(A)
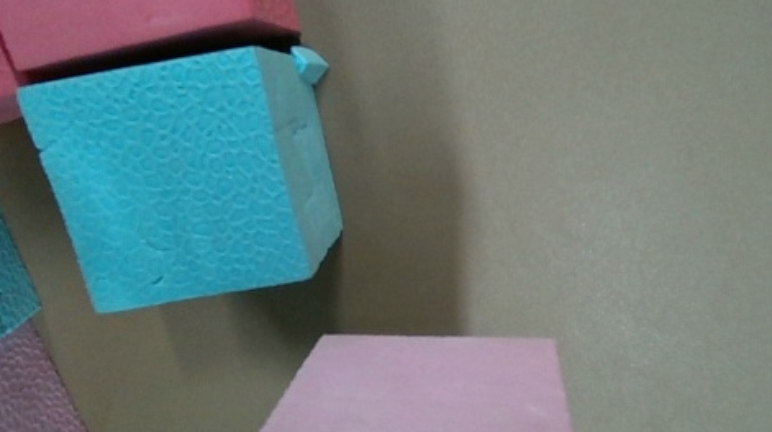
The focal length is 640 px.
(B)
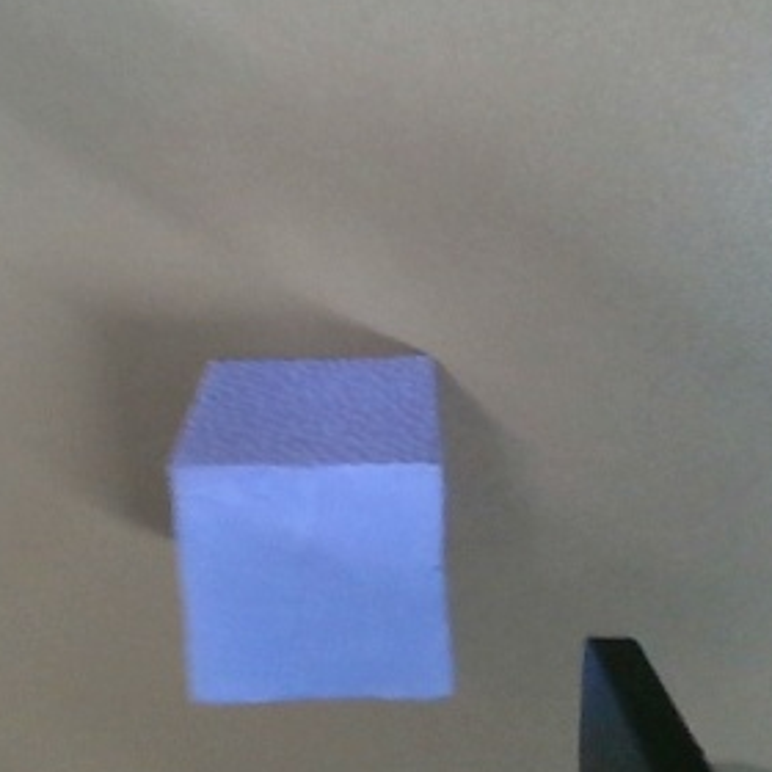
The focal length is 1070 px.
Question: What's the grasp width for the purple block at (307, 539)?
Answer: 59 mm.

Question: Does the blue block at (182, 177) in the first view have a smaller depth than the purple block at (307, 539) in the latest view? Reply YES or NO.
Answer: YES.

